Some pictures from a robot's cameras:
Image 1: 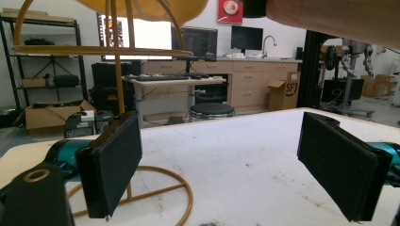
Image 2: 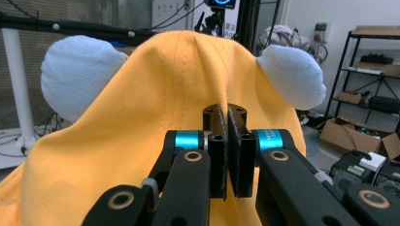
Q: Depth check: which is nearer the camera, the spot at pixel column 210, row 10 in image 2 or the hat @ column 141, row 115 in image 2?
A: the hat @ column 141, row 115 in image 2
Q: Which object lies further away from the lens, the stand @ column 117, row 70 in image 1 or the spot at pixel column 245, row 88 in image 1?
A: the spot at pixel column 245, row 88 in image 1
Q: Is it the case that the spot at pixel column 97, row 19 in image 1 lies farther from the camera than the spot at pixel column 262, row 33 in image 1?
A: no
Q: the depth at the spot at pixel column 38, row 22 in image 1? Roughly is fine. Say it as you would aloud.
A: two hundred forty-three centimetres
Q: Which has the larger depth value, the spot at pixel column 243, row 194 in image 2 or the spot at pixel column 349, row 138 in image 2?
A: the spot at pixel column 349, row 138 in image 2
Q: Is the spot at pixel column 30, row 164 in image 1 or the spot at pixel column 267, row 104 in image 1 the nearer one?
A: the spot at pixel column 30, row 164 in image 1
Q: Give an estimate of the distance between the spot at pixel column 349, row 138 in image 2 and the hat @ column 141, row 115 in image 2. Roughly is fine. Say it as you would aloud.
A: two hundred fifty-three centimetres
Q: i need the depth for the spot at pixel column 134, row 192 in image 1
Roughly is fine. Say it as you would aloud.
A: twenty-seven centimetres
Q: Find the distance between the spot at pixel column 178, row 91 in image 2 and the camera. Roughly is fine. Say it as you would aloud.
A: fifteen centimetres
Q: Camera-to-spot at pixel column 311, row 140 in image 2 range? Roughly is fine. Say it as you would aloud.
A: two hundred fifty-seven centimetres
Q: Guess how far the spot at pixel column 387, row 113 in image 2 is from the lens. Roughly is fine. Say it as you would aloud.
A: two hundred twenty-nine centimetres
